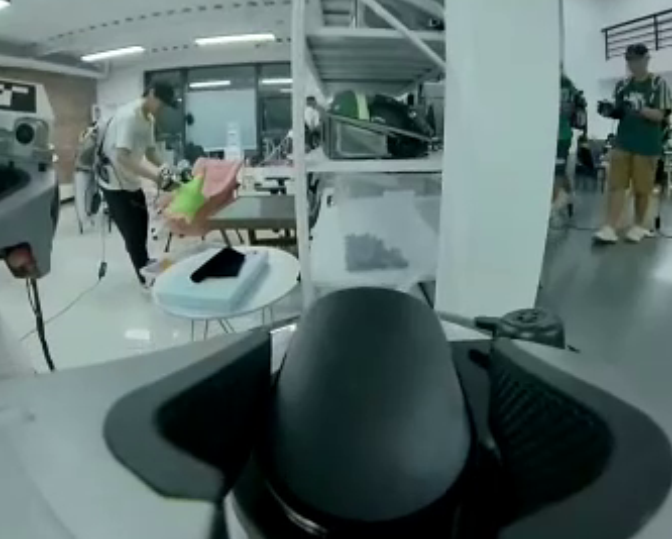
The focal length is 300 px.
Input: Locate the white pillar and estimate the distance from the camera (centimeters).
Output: (495, 29), 52.3 cm
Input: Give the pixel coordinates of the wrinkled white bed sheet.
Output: I'd need a view that shows the wrinkled white bed sheet, and this one doesn't.
